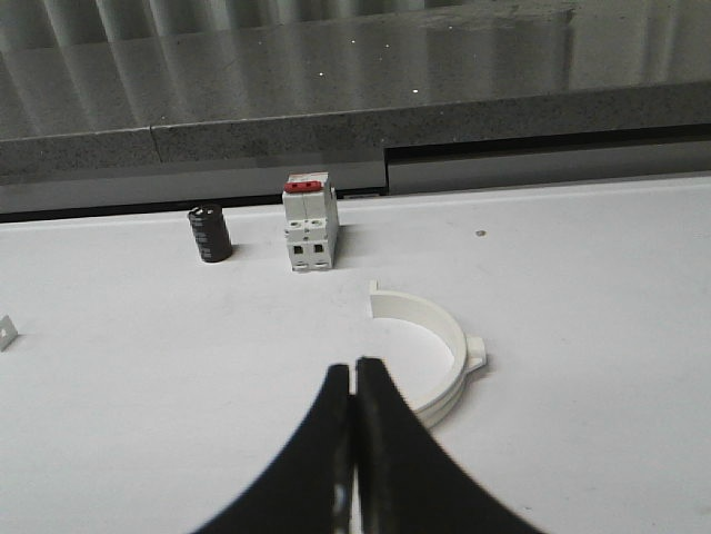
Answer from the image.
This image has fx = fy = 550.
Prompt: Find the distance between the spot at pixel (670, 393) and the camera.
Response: roughly 32.0 centimeters

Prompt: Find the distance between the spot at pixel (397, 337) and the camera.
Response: roughly 38.7 centimeters

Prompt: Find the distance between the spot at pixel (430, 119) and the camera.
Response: roughly 51.7 centimeters

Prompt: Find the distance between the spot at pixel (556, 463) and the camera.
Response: roughly 28.8 centimeters

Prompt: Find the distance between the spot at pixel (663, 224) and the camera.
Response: roughly 47.7 centimeters

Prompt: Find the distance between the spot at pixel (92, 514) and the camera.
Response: roughly 29.0 centimeters

